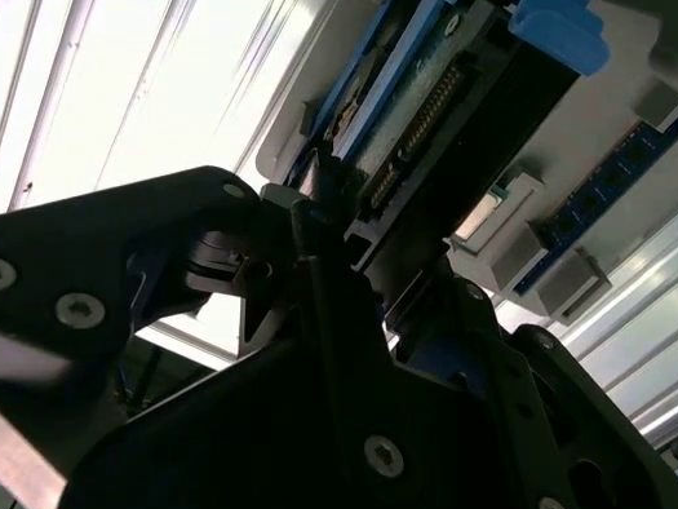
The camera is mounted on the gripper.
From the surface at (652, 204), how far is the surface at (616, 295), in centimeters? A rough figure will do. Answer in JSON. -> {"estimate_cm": 7}
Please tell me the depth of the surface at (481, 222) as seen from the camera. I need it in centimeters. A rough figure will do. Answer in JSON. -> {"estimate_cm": 27}
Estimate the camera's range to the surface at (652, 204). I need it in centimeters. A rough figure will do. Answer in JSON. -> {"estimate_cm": 28}
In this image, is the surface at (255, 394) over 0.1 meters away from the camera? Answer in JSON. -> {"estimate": false}
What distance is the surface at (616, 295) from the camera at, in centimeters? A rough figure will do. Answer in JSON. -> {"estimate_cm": 33}
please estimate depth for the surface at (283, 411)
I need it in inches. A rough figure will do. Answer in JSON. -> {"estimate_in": 3}
